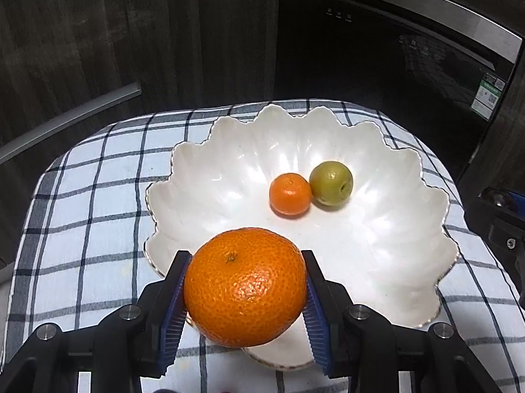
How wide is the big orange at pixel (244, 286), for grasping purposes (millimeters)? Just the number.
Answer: 41
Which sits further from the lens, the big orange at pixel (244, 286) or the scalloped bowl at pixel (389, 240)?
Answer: scalloped bowl
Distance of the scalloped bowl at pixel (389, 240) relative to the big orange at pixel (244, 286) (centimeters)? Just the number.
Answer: 24.3
